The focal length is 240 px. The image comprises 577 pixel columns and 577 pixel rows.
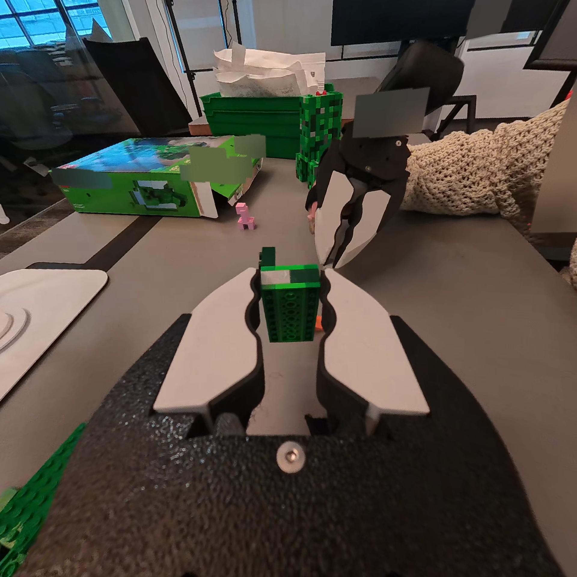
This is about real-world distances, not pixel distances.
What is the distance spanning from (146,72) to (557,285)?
67.07 inches

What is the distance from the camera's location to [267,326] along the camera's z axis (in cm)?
15.9

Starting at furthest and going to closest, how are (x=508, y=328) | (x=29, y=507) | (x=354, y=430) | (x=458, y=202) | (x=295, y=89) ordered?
(x=295, y=89)
(x=458, y=202)
(x=508, y=328)
(x=29, y=507)
(x=354, y=430)

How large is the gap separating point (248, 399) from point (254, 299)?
42 millimetres

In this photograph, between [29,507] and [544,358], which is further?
[544,358]

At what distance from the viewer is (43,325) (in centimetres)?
26.6

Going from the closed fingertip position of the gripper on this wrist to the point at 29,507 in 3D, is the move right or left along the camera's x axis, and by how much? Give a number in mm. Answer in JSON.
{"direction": "left", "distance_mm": 162}

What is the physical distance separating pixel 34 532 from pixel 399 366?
228 mm

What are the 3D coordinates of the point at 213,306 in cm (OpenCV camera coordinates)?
(-3.0, 0.7, 9.8)

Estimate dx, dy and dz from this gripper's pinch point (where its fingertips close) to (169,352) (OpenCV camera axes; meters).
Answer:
(-0.039, 0.030, -0.067)

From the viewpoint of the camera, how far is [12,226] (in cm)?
204.0

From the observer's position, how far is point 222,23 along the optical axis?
307.5cm

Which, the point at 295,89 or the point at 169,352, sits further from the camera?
the point at 295,89

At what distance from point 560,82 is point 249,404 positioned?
5.22 m

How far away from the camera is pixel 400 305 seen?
0.860 feet

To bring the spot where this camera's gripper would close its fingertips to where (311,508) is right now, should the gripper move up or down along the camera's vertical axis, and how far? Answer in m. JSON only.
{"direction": "down", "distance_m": 0.048}

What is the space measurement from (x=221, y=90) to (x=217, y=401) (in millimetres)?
726

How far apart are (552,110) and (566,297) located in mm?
231

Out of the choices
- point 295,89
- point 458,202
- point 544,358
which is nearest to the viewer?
point 544,358

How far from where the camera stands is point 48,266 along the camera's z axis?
1.147ft

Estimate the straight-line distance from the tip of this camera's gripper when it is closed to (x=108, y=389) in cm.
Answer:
19.9

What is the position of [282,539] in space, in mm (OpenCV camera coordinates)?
(-1, 41, 40)

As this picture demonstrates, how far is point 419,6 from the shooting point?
1915 millimetres

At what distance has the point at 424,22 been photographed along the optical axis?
1972 millimetres

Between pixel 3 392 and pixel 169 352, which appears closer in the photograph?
pixel 169 352

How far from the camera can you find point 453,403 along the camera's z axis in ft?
0.21

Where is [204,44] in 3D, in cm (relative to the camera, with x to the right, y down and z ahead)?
(-111.7, -326.4, 323.2)
